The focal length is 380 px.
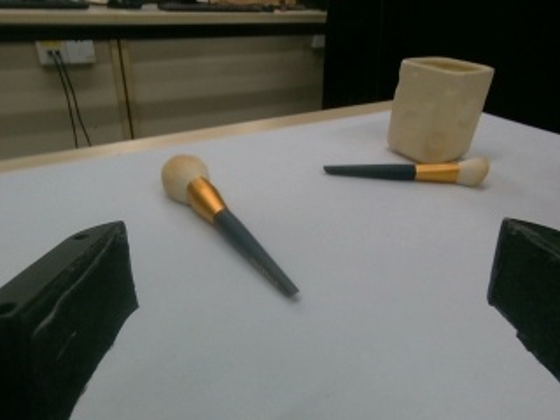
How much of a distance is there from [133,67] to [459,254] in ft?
4.660

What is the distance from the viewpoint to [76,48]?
4.098ft

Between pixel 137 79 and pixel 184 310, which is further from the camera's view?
pixel 137 79

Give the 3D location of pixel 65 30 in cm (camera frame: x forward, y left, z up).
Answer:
(93.3, 53.6, 44.8)

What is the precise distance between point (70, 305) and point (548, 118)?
3.750 ft

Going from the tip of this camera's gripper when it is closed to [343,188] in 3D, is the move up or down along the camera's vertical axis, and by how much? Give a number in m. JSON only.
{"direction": "up", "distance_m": 0.030}

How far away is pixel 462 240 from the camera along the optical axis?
32.2 centimetres

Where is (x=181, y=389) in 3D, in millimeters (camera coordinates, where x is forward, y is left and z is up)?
(191, 50, -91)

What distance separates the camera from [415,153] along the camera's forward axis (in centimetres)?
45.3

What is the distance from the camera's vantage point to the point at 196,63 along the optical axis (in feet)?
5.046

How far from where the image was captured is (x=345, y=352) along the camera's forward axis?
217 millimetres

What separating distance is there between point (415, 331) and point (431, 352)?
0.052ft

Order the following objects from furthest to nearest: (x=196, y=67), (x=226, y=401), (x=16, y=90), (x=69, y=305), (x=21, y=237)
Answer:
1. (x=196, y=67)
2. (x=16, y=90)
3. (x=21, y=237)
4. (x=226, y=401)
5. (x=69, y=305)

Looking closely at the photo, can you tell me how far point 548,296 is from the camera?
0.074 metres

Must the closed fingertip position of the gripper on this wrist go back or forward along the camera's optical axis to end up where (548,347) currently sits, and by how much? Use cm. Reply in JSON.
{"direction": "back", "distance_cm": 4.0}

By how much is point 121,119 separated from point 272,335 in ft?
4.731

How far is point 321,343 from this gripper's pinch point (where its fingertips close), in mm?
129

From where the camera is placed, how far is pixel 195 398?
0.187 metres

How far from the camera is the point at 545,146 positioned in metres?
0.533

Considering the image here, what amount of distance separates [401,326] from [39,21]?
1.083 meters

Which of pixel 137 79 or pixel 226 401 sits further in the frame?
pixel 137 79

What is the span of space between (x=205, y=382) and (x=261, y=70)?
5.494 ft

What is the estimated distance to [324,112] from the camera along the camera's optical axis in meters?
0.690

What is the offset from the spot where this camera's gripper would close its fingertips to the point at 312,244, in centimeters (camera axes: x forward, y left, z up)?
(19.1, -1.8, -2.0)

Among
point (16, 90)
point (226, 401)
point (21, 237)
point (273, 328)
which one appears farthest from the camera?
point (16, 90)

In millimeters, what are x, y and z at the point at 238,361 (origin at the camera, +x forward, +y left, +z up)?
(207, 23, -83)

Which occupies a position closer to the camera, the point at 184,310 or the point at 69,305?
the point at 69,305
